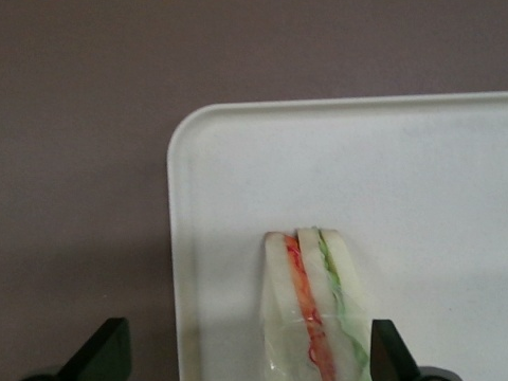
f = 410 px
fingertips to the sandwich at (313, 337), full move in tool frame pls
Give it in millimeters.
27 millimeters to the right; 27 millimeters down; 39 millimeters forward
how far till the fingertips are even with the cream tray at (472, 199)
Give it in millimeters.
About 108 millimeters
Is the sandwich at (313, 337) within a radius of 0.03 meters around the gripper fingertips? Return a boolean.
False
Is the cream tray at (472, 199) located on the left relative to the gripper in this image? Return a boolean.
False
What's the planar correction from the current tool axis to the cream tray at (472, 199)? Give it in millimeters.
135 millimeters to the right; 31 millimeters up
